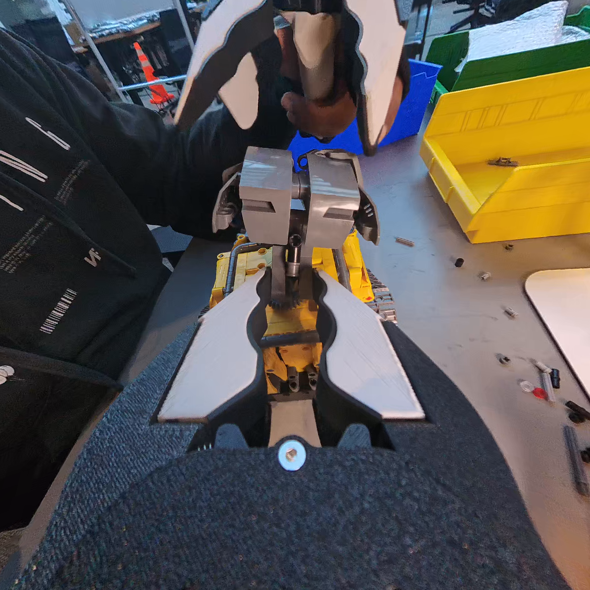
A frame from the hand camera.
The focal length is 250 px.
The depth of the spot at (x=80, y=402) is 24.9 cm.
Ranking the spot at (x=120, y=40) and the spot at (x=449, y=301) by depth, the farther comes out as the spot at (x=120, y=40).
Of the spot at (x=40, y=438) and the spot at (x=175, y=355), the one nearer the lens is the spot at (x=175, y=355).
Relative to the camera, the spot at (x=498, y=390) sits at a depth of 20.9 cm.
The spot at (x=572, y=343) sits 21.9 cm from the camera.
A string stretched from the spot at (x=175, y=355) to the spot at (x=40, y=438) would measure 27.0 cm.
